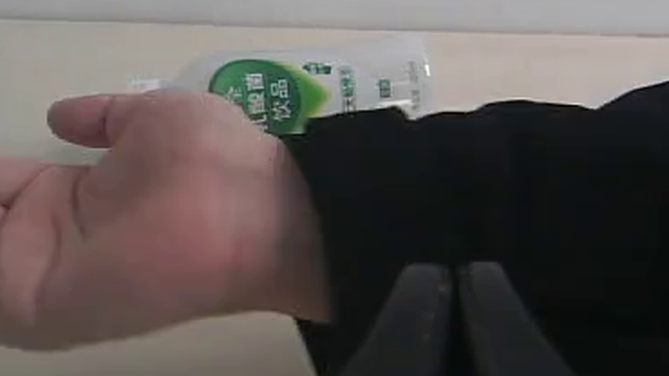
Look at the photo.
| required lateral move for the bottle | Left |
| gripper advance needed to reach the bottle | 37 cm |
